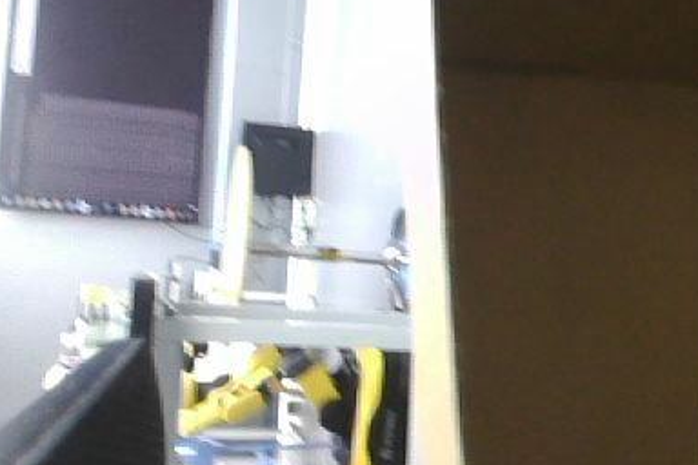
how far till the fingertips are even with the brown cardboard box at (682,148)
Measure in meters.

around 0.187 meters

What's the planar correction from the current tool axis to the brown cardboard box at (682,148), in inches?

right by 3.5 inches, down by 1.3 inches

